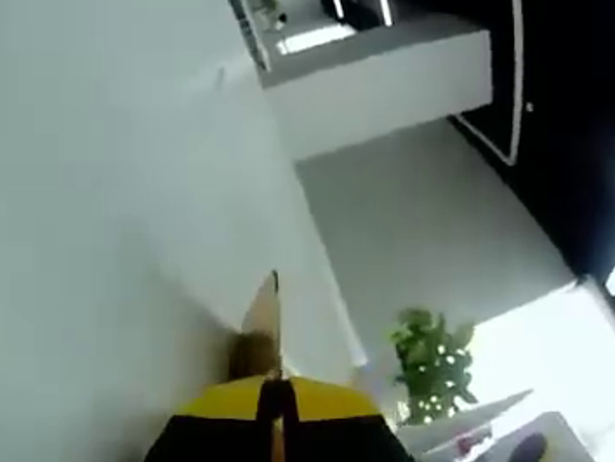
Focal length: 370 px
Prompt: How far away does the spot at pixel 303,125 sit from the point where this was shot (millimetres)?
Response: Roughly 2876 millimetres.

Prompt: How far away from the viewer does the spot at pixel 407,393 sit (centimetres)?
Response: 89.0 centimetres from the camera.

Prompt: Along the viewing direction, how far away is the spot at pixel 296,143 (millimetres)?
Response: Roughly 2970 millimetres.

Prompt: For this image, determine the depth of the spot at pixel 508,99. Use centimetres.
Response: The camera is 281.1 centimetres from the spot at pixel 508,99.

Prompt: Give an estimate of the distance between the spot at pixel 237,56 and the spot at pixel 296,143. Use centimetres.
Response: About 240.1 centimetres apart.

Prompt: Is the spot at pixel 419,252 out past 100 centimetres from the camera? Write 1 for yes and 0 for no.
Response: 1

